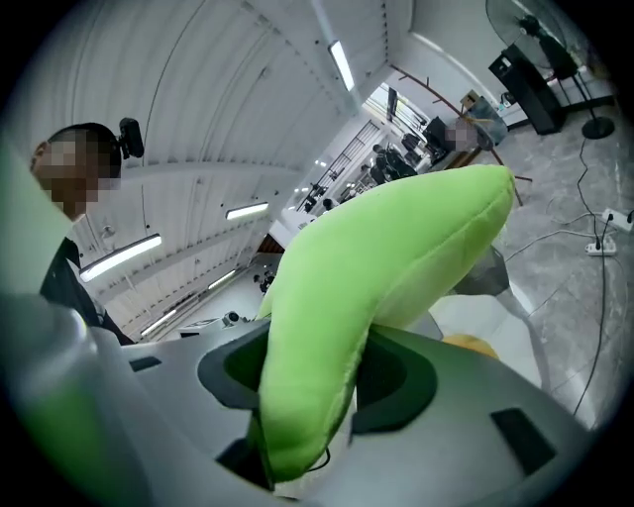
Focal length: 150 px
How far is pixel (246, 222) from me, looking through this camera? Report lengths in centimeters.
~391.5 cm
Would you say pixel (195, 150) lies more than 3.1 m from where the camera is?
No
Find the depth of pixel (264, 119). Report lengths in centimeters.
~175.8 cm
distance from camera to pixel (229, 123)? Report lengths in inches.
~55.2 in
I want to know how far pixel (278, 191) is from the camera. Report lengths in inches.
~137.1 in
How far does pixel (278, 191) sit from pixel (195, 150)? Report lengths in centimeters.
~223.2 cm
